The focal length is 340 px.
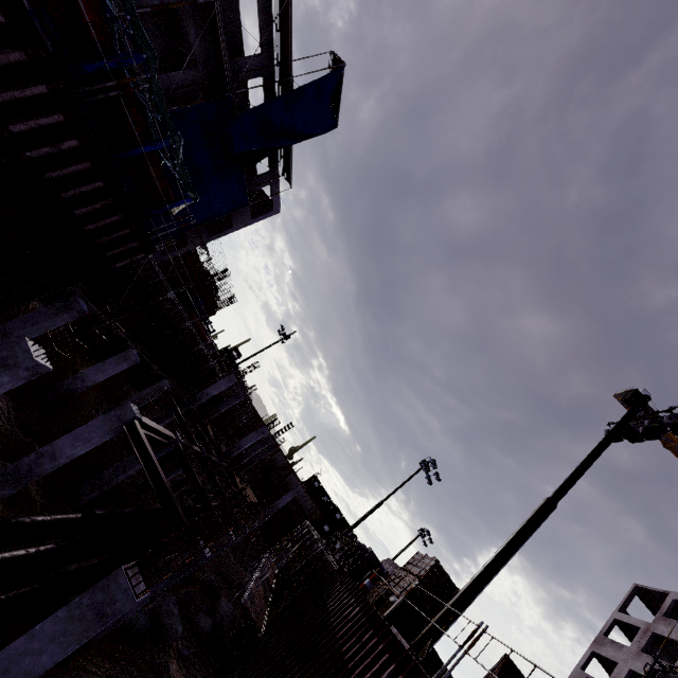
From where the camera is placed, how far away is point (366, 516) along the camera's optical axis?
28375 mm

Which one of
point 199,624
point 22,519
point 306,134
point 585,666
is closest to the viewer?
point 22,519

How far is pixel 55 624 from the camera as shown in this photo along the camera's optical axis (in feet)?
17.0

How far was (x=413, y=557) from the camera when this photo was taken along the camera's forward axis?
13.6 meters

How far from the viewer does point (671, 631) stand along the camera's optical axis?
2733cm

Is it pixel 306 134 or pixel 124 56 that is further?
pixel 306 134

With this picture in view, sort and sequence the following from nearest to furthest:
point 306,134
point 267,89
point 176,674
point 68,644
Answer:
point 68,644
point 176,674
point 267,89
point 306,134

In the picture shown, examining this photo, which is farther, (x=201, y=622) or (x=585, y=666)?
(x=585, y=666)

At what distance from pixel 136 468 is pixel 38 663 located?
11.3m

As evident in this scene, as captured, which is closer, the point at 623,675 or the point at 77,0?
the point at 77,0

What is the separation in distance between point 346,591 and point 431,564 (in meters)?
3.27

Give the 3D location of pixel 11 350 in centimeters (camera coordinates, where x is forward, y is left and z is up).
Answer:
(686, 664, -23)

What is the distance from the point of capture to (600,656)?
32594 mm

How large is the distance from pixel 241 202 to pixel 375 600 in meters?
25.3

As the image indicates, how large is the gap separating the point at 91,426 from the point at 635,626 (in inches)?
1891

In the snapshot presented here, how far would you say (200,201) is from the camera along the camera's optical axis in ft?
76.5

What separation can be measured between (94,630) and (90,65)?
32.9 feet

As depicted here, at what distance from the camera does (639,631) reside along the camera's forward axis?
30969 millimetres

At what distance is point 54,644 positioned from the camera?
16.7ft

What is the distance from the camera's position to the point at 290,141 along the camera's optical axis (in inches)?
918

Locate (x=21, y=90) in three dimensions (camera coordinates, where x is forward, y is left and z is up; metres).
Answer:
(5.85, 5.47, 4.29)

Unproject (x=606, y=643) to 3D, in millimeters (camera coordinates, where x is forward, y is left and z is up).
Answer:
(32062, -25299, -28806)

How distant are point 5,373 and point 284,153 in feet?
79.7
